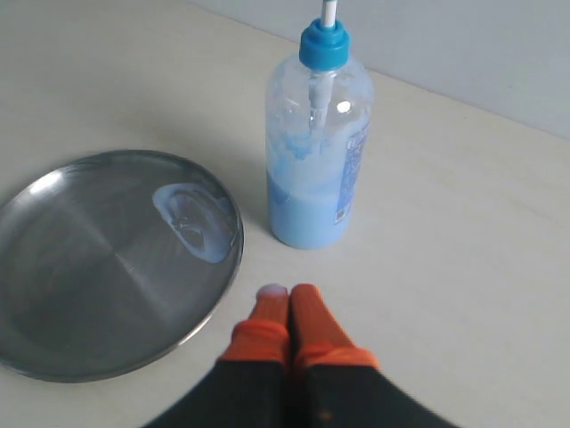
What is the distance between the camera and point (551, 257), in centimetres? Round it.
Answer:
That's 46 centimetres.
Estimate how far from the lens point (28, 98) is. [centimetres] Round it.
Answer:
Point (28, 98) sits about 61 centimetres away.
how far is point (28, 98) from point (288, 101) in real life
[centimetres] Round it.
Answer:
Somewhere around 45 centimetres.
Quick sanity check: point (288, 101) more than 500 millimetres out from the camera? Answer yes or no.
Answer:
No.
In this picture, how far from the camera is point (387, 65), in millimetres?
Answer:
Looks like 653 millimetres.
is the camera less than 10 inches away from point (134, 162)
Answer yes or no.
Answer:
No.
